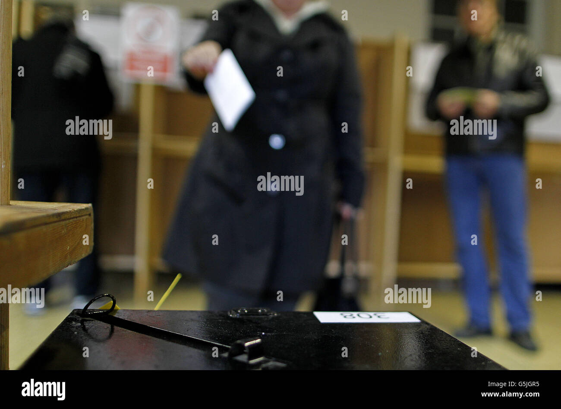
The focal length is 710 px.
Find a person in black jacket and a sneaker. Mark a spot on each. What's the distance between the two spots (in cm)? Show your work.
Person in black jacket: at (52, 126), depth ≈ 361.2 cm
Sneaker: at (471, 331), depth ≈ 349.3 cm
Difference in the image plane ≈ 232.6 cm
Depth difference = 361.2 - 349.3 = 11.9 cm
Straight-line distance = sqrt(difference in the image plane^2 + depth difference^2) = sqrt(232.6^2 + 11.9^2) = 232.9 cm
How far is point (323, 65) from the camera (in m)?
2.617
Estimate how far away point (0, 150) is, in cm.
168.3
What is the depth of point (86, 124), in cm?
373.0
